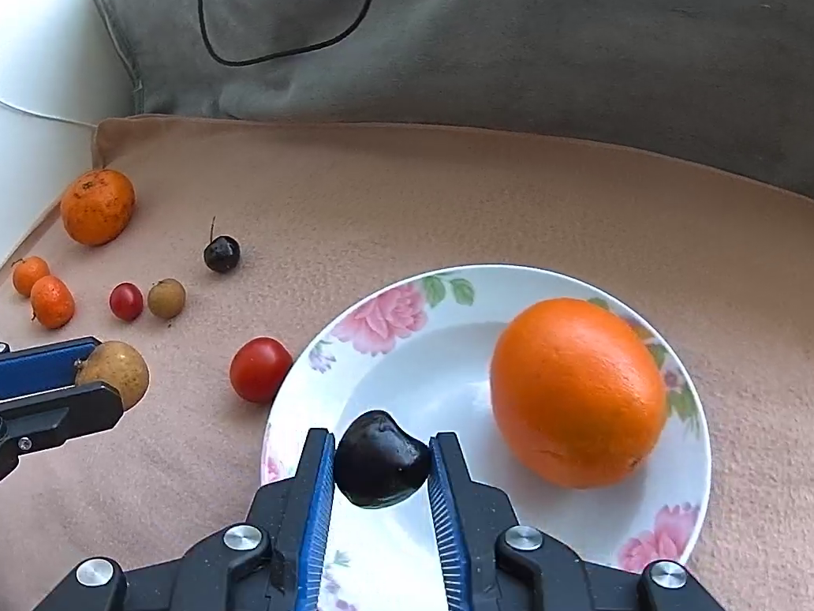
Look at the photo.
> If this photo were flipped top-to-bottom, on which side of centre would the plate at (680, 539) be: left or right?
Right.
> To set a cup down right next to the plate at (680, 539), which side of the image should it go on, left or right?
Right.
